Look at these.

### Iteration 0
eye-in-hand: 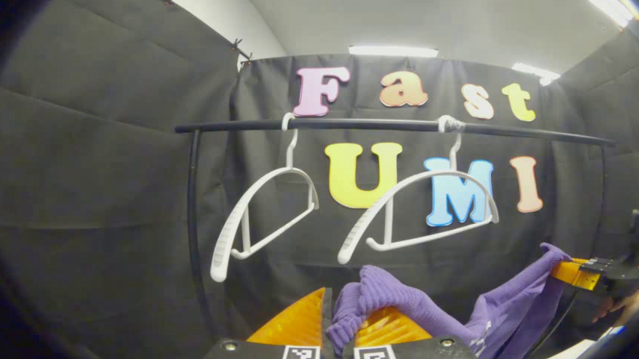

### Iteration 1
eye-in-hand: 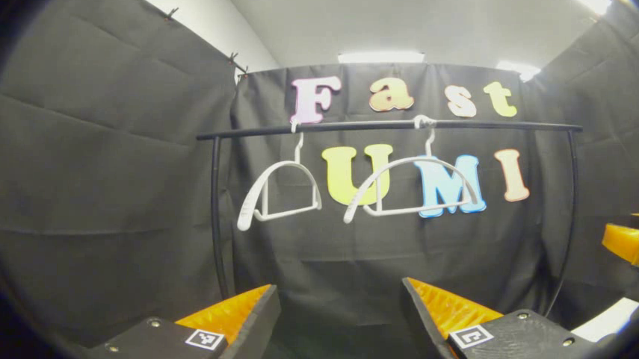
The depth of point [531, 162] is 33in.
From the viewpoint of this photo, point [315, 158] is 46in away.
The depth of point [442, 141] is 40in.
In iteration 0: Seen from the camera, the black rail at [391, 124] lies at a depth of 13in.
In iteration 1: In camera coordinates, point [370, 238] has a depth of 39in.
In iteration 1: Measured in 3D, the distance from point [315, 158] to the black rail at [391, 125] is 29in.
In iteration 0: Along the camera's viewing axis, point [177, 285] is 33in out.
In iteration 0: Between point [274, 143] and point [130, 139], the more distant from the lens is point [274, 143].
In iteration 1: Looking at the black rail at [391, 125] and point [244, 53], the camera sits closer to the black rail at [391, 125].
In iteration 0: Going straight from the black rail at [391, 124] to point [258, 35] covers 95in.
